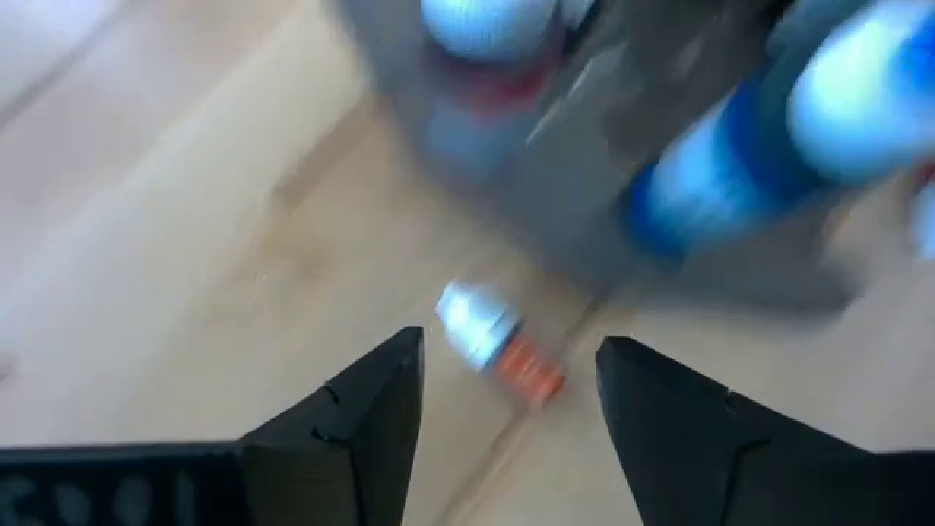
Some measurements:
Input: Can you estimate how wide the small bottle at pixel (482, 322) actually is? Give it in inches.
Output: 1.0 inches
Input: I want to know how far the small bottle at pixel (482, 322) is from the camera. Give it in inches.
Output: 6.8 inches
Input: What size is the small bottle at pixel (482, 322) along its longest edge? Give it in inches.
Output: 2.2 inches
